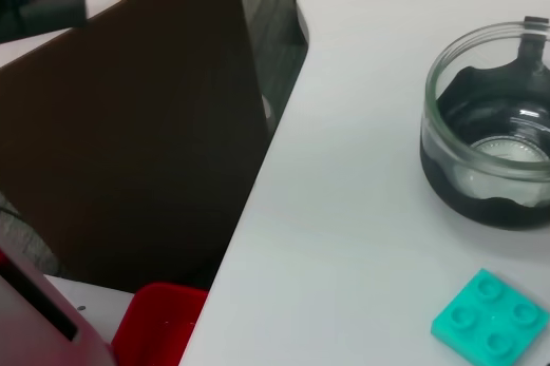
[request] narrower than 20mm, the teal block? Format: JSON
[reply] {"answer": false}
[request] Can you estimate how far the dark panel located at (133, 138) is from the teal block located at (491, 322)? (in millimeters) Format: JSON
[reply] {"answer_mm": 699}
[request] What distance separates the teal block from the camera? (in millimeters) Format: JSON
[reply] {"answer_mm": 233}
